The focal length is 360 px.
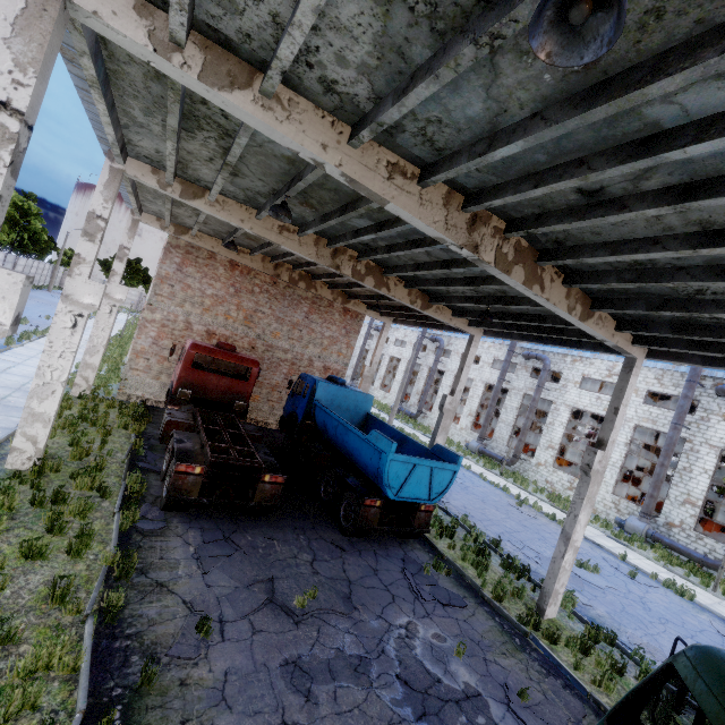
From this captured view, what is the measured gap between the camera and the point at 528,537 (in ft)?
52.9

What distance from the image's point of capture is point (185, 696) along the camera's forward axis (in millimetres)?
4984

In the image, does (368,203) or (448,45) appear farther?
(368,203)

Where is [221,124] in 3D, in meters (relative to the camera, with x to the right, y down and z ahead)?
(-2.36, -3.99, 6.07)

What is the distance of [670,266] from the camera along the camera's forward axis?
6246 millimetres

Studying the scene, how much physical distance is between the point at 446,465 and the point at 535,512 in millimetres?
12919

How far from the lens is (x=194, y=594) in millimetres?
6777

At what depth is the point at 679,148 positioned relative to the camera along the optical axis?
360 cm

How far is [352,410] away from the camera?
1574 centimetres

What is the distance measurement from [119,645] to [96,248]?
8197 mm

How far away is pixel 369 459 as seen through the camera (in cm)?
1084

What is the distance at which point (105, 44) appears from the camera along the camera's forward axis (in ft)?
15.7

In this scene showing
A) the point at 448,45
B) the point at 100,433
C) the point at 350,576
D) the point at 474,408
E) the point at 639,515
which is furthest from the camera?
the point at 474,408

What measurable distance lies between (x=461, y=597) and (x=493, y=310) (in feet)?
28.5

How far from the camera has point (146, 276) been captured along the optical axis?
225ft

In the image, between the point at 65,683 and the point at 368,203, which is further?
the point at 368,203

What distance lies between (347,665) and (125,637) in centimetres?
363

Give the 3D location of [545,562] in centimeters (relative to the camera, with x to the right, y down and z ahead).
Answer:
(699, 764, 1385)

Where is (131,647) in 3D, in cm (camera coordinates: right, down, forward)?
(-344, 425, 541)

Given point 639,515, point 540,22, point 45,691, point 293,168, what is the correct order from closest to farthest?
point 540,22, point 45,691, point 293,168, point 639,515

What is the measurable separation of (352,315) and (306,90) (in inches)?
642

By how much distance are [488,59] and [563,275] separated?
5.48m

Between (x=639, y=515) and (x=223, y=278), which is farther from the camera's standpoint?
(x=639, y=515)
